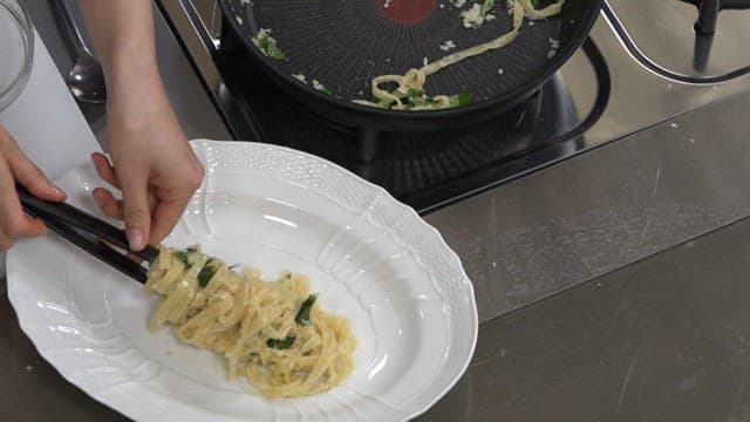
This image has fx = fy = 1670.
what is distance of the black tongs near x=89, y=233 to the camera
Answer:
5.0 feet
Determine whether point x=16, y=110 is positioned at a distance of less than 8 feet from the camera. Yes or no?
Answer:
yes
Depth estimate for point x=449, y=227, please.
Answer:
5.5 feet
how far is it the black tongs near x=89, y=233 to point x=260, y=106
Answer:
1.0 feet
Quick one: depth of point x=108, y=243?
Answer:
5.1 feet
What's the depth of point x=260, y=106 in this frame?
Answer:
5.8 feet
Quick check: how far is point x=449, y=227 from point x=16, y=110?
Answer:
1.5 feet
